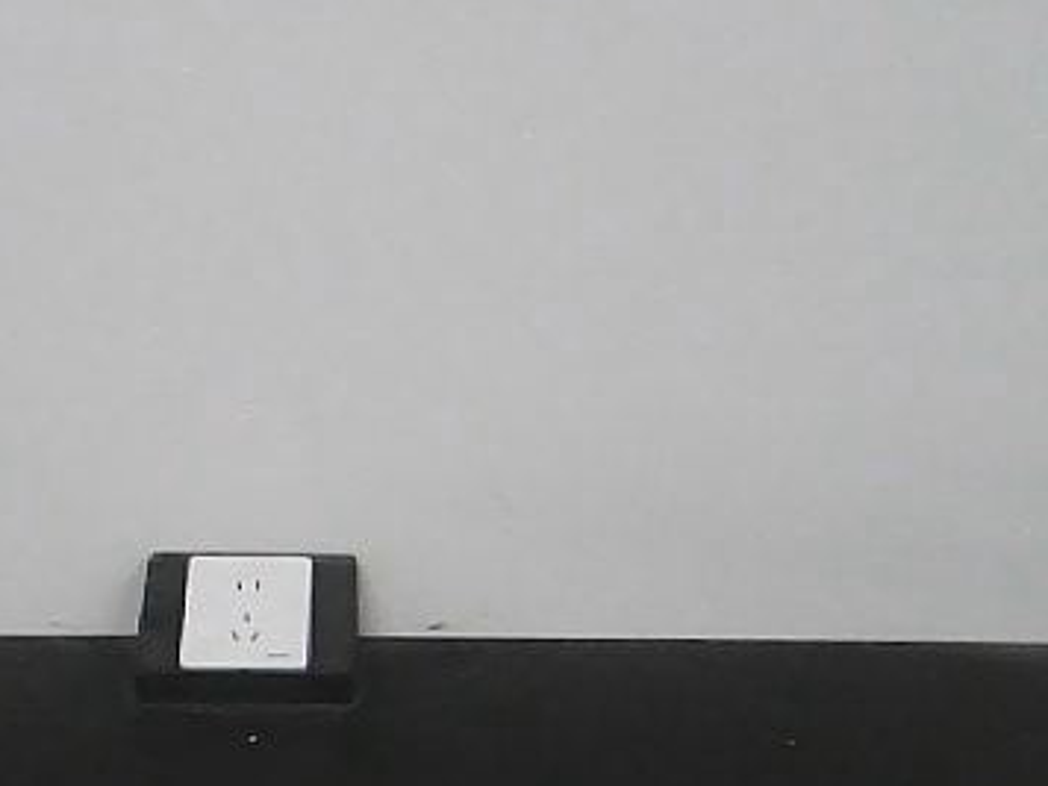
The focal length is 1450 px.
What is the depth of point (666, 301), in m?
0.944
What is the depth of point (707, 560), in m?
1.023
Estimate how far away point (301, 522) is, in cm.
101.8
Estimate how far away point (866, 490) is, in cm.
100.3
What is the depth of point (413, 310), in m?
0.950
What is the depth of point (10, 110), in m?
0.900
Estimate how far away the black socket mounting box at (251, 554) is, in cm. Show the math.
Endpoints: (148, 554), (354, 554)
Physical size ≈ 14.5 cm
Size in pixels = 354 − 148 = 206 px
Distance = focal length × physical size ÷ size in pixels = 1450 × 14.5 ÷ 206 = 102.1 cm
